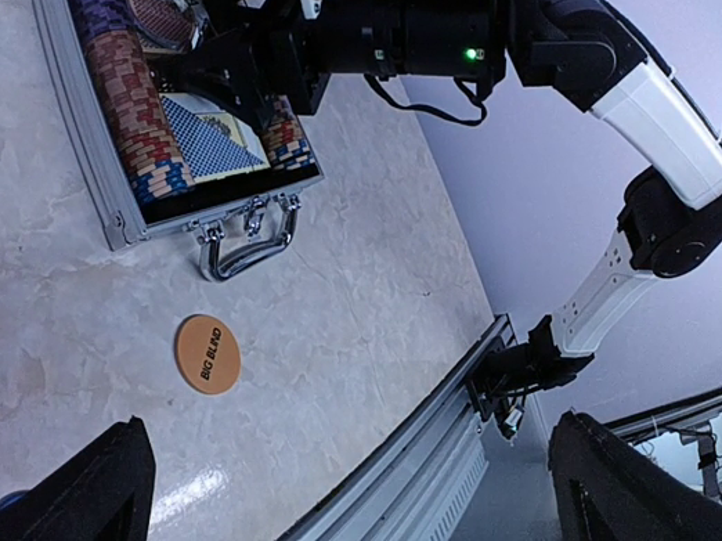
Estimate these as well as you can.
Measured at the fingertips, my distance to the case handle at (219, 270) is 23 cm.
